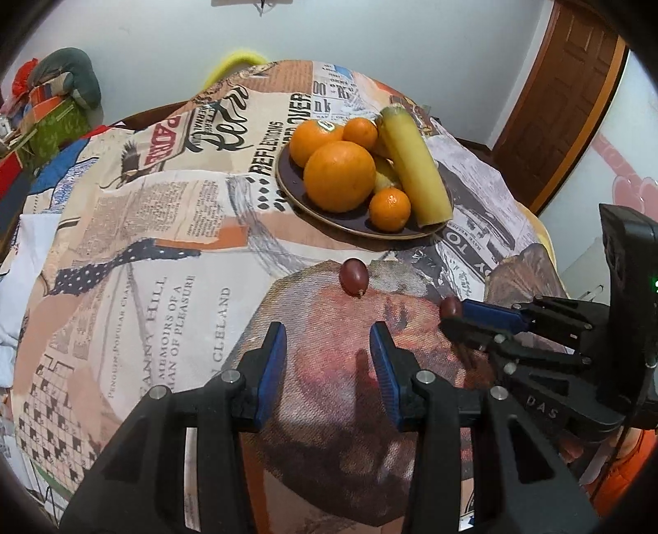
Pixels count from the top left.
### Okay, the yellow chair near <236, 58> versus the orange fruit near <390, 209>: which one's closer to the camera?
The orange fruit, it seems.

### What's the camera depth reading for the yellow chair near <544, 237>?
Depth: 322 mm.

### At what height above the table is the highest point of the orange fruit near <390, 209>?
Its top is 37 mm up.

